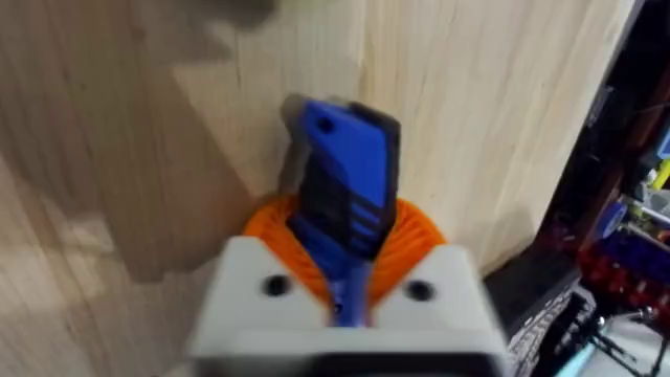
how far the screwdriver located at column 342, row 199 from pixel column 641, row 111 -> 44.4 inches
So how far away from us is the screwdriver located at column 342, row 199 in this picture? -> 6.7 inches
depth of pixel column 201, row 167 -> 6.0 inches
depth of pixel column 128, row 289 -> 6.2 inches
